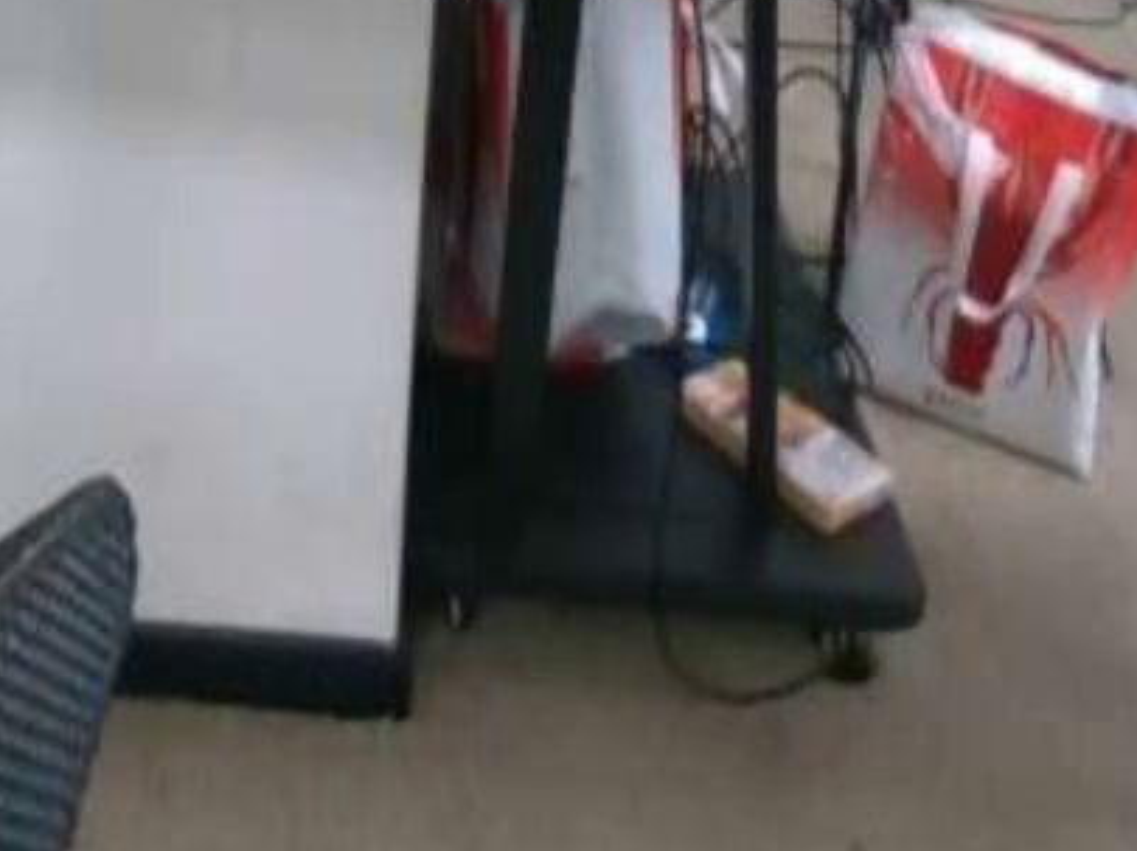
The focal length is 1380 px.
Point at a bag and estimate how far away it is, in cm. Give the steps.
Pixel: (1020, 167)
Edge pixels: (863, 194), (1126, 276)
Apparent span = √((1126 − 863)² + (276 − 194)²) = 275 px
Actual span ≈ 26.3 cm
Depth = focal length × actual span / apparent span = 1380 × 26.3 / 275 = 132.0 cm
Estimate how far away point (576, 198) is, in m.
1.110
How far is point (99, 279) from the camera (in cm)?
87.4
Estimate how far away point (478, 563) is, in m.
1.052
